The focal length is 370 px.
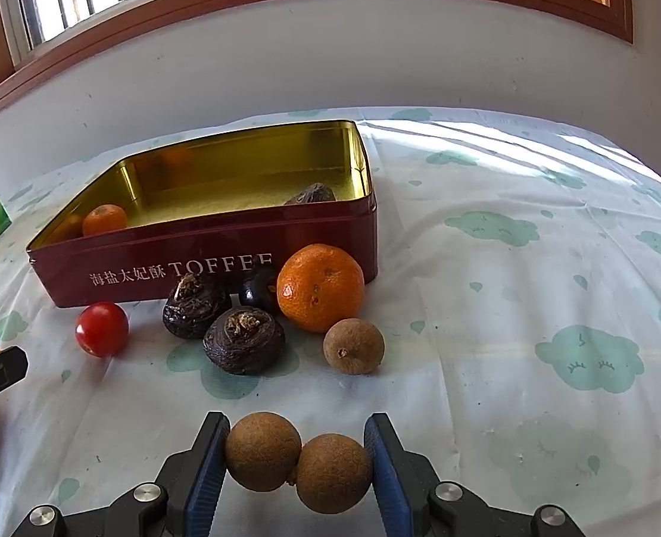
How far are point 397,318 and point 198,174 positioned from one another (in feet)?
0.869

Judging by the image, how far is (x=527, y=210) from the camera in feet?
0.875

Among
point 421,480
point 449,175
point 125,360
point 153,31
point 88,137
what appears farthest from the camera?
point 88,137

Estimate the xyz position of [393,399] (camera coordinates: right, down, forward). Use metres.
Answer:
(0.027, 0.053, 0.141)

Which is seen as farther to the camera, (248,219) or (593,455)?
(248,219)

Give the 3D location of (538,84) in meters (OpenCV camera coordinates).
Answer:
(0.415, -0.383, 0.582)

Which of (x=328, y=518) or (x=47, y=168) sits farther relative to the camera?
(x=47, y=168)

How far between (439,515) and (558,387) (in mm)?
107

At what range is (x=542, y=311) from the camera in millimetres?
176

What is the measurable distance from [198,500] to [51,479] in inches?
4.40

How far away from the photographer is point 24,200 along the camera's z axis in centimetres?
48.4

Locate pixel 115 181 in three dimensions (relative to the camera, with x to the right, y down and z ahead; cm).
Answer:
(-21.0, -9.6, 31.6)

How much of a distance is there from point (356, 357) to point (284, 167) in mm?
252

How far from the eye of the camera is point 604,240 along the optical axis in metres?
0.232

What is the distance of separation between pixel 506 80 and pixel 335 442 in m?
0.738

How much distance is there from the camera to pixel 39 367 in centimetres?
16.7

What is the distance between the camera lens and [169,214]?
0.305 meters

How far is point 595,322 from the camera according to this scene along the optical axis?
16.7cm

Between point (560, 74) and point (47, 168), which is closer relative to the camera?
point (560, 74)

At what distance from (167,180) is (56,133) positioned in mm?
632

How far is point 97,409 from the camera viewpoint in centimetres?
14.2

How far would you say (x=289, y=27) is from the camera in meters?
0.568

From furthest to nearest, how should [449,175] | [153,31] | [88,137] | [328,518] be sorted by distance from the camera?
[88,137] > [153,31] > [449,175] > [328,518]
